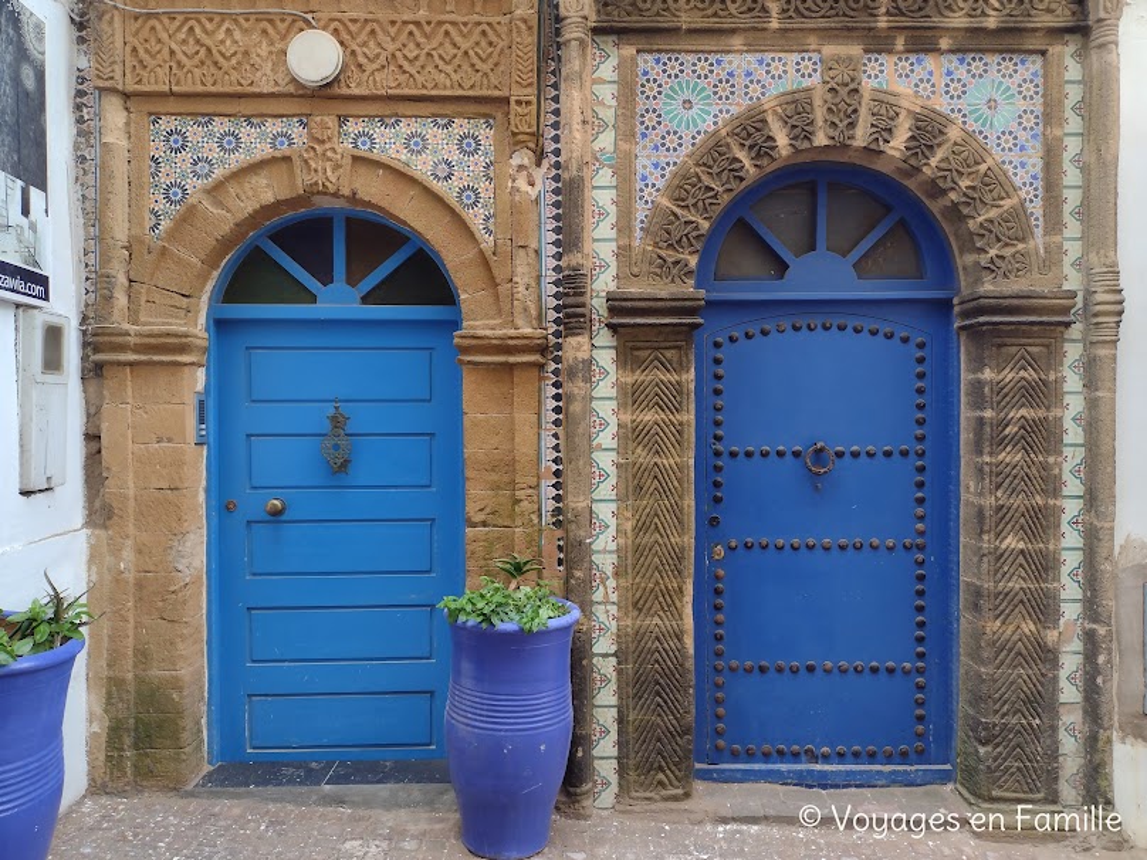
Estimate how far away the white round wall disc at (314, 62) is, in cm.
358.4
